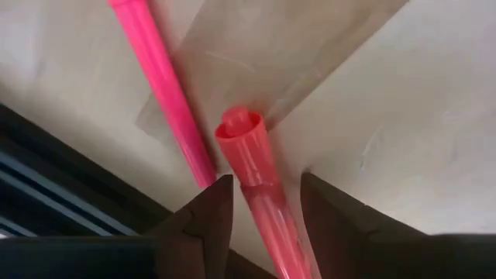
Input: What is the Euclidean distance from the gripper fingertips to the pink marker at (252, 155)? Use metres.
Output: 0.025
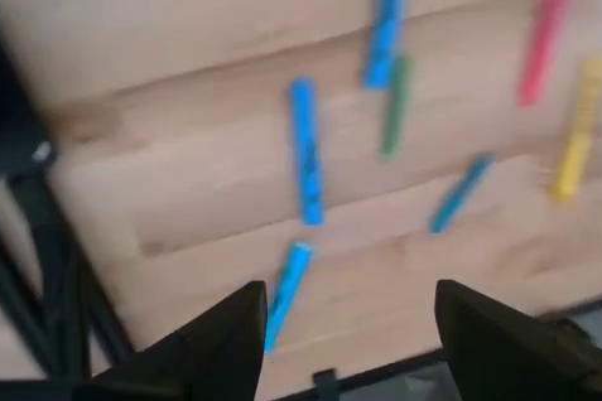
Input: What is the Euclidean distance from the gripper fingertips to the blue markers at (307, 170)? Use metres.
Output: 0.250
